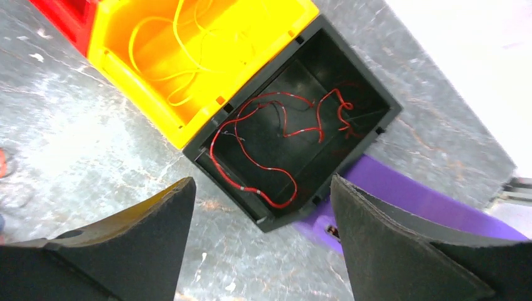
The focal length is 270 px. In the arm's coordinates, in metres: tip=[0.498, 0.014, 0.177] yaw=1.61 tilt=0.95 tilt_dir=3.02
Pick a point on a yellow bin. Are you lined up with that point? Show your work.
Yellow bin: pixel (189, 40)
Spot straight below the gripper: (237, 174)
Error right in the image ~ -0.049 m
Error up in the image ~ 0.145 m
Image right, in the arm's axes = (cos(yaw), sin(yaw)) = (cos(1.61), sin(1.61)) = (-0.039, 0.999)
Image up, in the arm's axes = (-sin(yaw), cos(yaw)) = (-0.999, -0.039)
Move = error right * image right + error up * image up = -0.049 * (-0.039, 0.999) + 0.145 * (-0.999, -0.039) = (-0.143, -0.055) m
Target = tip + move = (0.498, 0.014) + (-0.143, -0.055) = (0.355, -0.041) m
Length of the move = sqrt((-0.143)**2 + (-0.055)**2) = 0.153 m
Lined up (within 0.02 m)? 0.153 >= 0.02, so no
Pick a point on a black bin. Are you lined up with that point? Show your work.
Black bin: pixel (316, 66)
Spot straight below the gripper: (237, 174)
Error right in the image ~ 0.089 m
Error up in the image ~ 0.118 m
Image right, in the arm's axes = (cos(yaw), sin(yaw)) = (cos(1.61), sin(1.61)) = (-0.039, 0.999)
Image up, in the arm's axes = (-sin(yaw), cos(yaw)) = (-0.999, -0.039)
Move = error right * image right + error up * image up = 0.089 * (-0.039, 0.999) + 0.118 * (-0.999, -0.039) = (-0.121, 0.084) m
Target = tip + move = (0.498, 0.014) + (-0.121, 0.084) = (0.377, 0.098) m
Length of the move = sqrt((-0.121)**2 + 0.084**2) = 0.147 m
Lined up (within 0.02 m)? 0.147 >= 0.02, so no
